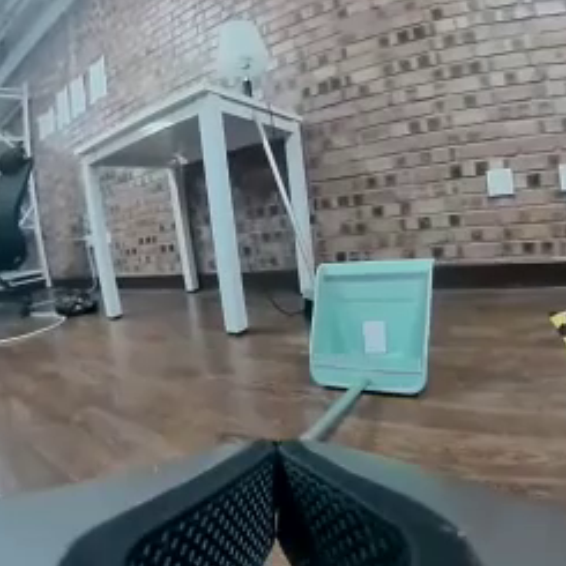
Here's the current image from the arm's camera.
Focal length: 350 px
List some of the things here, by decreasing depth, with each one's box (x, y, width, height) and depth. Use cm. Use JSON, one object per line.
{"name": "white wall socket", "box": [485, 169, 30, 27], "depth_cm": 109.1}
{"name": "white table", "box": [79, 83, 235, 250], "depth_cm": 97.0}

